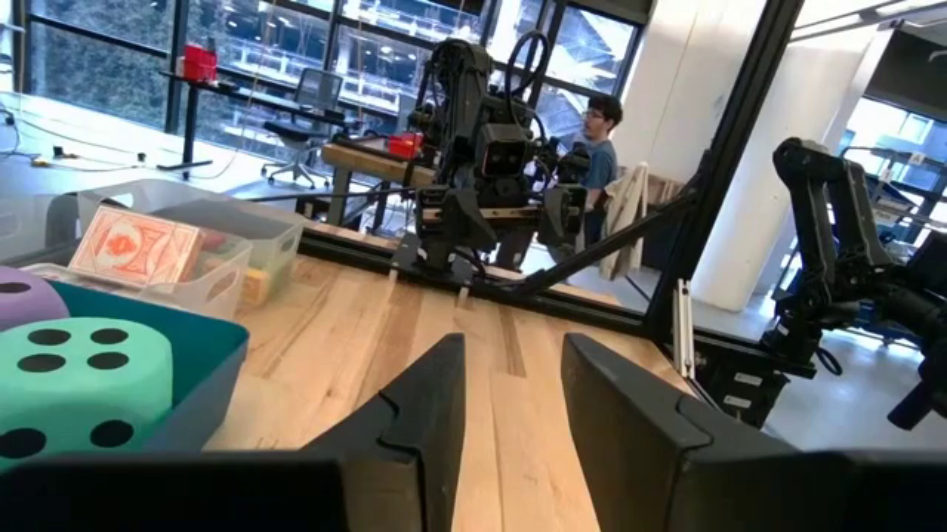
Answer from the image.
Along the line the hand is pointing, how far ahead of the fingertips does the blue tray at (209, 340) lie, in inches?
8.1in more.

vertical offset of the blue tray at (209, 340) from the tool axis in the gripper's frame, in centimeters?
Shift 10.8cm down.

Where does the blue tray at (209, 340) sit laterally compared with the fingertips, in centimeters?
20.2cm to the left, approximately.

